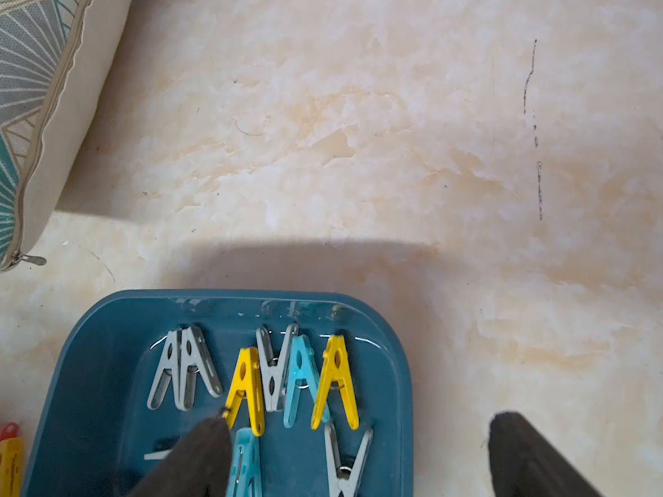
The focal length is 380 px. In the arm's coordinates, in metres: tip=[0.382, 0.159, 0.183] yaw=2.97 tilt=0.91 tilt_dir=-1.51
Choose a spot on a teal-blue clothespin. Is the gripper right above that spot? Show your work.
Teal-blue clothespin: at (244, 480)
Spot straight below the gripper: (425, 425)
Error right in the image ≈ -0.120 m
Error up in the image ≈ -0.033 m
Image right, in the arm's axes = (cos(yaw), sin(yaw)) = (cos(2.97), sin(2.97)) = (-0.985, 0.171)
Image up, in the arm's axes = (-sin(yaw), cos(yaw)) = (-0.171, -0.985)
Move = error right × image right + error up × image up = -0.120 × (-0.985, 0.171) + (-0.033) × (-0.171, -0.985) = (0.124, 0.012) m
Goal = tip + move = (0.382, 0.159) + (0.124, 0.012) = (0.506, 0.171) m
Distance to move = √(0.124² + 0.012²) = 0.125 m
Lined up (within 0.02 m)? 0.125 ≥ 0.02, so no
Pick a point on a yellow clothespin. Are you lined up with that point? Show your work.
Yellow clothespin: at (334, 370)
Spot straight below the gripper: (425, 425)
Error right in the image ≈ -0.057 m
Error up in the image ≈ 0.031 m
Image right, in the arm's axes = (cos(yaw), sin(yaw)) = (cos(2.97), sin(2.97)) = (-0.985, 0.171)
Image up, in the arm's axes = (-sin(yaw), cos(yaw)) = (-0.171, -0.985)
Move = error right × image right + error up × image up = -0.057 × (-0.985, 0.171) + 0.031 × (-0.171, -0.985) = (0.051, -0.040) m
Goal = tip + move = (0.382, 0.159) + (0.051, -0.040) = (0.433, 0.119) m
Distance to move = √(0.051² + (-0.040)²) = 0.065 m
Lined up (within 0.02 m)? 0.065 ≥ 0.02, so no
